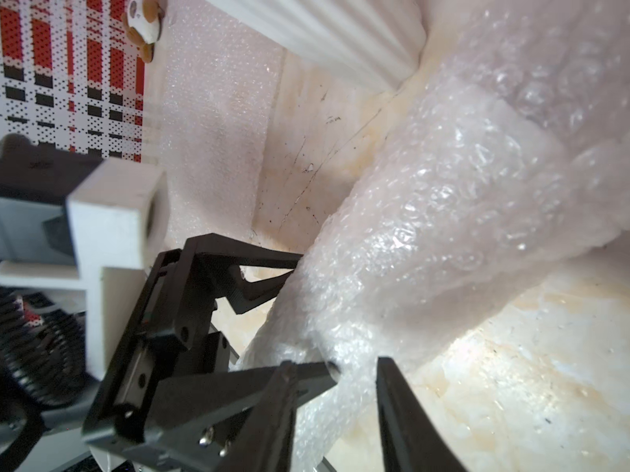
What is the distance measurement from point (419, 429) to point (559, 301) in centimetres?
12.4

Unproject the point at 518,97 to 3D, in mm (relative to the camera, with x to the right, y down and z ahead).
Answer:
(62, -39, 76)

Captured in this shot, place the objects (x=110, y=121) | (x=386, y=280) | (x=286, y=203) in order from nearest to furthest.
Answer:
(x=386, y=280)
(x=286, y=203)
(x=110, y=121)

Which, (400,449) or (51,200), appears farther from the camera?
(51,200)

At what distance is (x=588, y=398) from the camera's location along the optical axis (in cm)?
12.5

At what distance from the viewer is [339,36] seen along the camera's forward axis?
0.125m

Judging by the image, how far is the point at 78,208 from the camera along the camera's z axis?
0.291 ft

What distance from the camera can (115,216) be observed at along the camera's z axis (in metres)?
0.092

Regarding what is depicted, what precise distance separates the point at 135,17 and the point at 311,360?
0.583m

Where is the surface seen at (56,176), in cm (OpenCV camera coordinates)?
(-8.3, -1.8, 9.2)

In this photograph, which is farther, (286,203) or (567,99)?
(286,203)

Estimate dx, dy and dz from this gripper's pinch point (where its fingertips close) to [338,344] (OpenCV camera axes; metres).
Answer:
(0.006, 0.004, 0.044)

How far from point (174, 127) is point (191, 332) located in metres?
0.399

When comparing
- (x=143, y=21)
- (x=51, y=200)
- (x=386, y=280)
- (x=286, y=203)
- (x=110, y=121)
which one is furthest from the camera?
(x=110, y=121)

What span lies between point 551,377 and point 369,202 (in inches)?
5.24

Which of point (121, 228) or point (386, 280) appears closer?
point (121, 228)

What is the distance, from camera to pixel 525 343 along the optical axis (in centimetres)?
14.2

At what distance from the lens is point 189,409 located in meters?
0.115

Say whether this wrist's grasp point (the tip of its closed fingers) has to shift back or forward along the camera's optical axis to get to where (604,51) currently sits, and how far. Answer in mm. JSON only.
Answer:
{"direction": "back", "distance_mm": 29}

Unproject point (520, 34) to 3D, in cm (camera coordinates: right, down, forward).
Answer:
(6.5, -5.9, 7.8)

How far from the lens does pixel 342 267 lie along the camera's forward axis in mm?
135

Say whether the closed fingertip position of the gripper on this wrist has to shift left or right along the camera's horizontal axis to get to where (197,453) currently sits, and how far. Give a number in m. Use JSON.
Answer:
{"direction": "left", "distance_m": 0.062}

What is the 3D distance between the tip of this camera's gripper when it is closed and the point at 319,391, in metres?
0.052

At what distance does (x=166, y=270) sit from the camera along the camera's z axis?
0.551 ft

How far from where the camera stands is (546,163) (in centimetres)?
7.6

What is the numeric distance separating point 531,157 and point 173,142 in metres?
0.495

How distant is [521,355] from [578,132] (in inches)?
4.81
